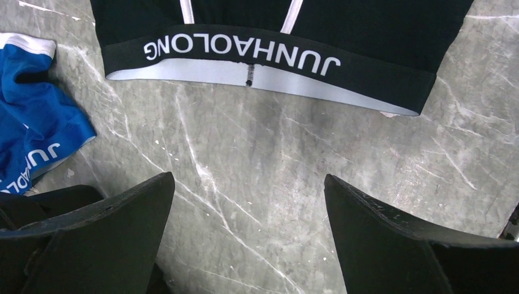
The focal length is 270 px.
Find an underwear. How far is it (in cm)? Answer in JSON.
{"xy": [344, 51], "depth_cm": 21.7}
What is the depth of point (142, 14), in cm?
26.2
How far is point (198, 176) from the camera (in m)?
0.278
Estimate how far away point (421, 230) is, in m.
0.072
